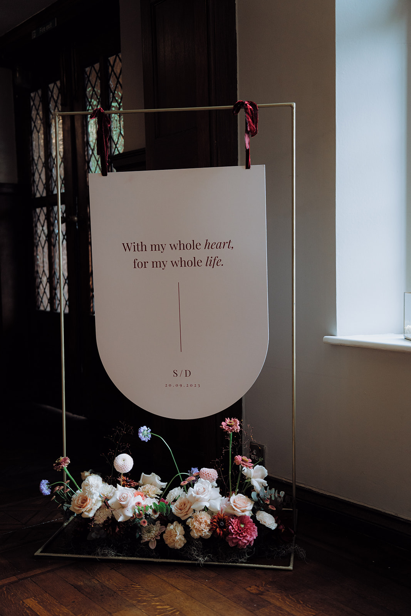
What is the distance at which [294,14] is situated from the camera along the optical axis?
2.67 metres

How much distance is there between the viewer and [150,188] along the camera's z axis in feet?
7.51

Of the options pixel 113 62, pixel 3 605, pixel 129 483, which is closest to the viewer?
pixel 3 605

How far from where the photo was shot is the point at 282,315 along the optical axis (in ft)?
9.36

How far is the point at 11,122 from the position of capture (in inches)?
200

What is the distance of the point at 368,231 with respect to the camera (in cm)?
263

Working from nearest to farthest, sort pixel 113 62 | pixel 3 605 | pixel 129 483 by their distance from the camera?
pixel 3 605
pixel 129 483
pixel 113 62

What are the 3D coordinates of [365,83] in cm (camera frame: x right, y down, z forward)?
(76, -107, 257)

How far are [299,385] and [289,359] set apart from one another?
0.15 m

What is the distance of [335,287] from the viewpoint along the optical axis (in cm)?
260

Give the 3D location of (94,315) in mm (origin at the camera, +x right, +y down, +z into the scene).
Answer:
(-886, 63, 4324)

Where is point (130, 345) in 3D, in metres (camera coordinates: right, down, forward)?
(-0.32, 0.16, 2.33)

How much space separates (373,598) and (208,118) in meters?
2.29

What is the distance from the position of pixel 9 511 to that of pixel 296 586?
1.57 metres

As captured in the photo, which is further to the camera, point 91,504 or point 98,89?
point 98,89

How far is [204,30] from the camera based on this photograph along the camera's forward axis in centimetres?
275

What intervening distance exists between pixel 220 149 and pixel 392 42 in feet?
3.15

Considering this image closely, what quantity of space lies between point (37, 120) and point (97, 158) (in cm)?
119

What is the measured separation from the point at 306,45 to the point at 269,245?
0.99 meters

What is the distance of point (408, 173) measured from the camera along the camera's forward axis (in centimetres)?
269

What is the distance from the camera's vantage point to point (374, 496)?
251 centimetres

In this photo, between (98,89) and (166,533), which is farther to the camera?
(98,89)

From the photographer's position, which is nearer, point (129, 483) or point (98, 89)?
point (129, 483)
